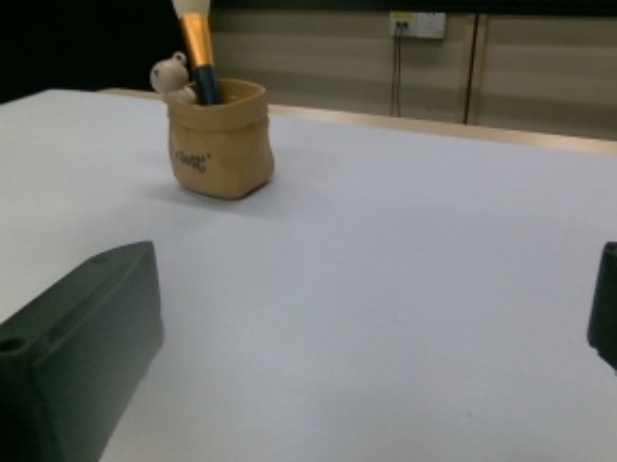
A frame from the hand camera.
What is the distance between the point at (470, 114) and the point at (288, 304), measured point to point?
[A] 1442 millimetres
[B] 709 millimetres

A

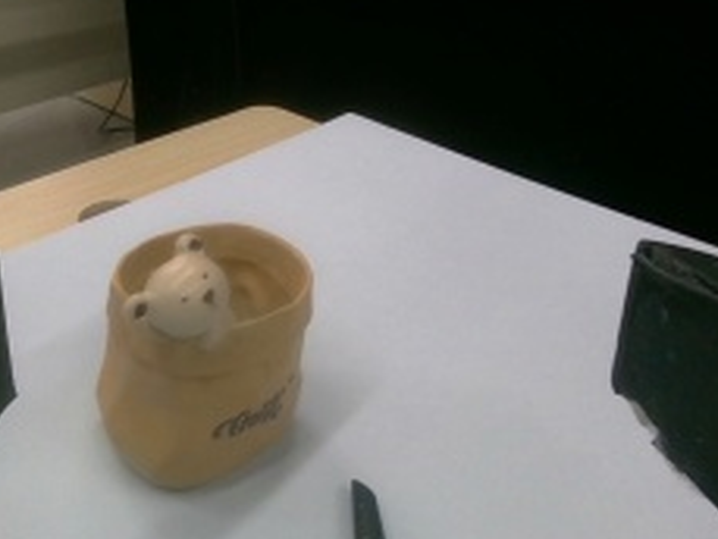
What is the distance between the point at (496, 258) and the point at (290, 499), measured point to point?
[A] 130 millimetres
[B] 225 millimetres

B

